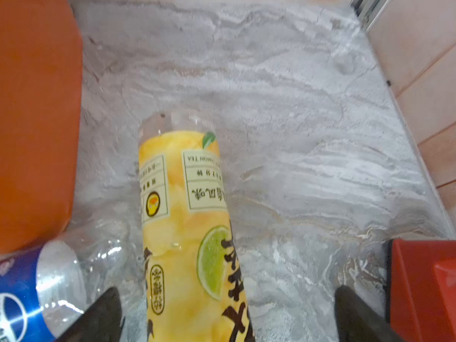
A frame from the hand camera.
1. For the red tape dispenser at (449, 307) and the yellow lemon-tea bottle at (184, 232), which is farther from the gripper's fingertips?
The red tape dispenser
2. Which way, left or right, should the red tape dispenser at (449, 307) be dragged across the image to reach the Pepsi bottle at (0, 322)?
Left
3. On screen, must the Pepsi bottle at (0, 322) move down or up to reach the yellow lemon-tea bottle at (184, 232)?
Up
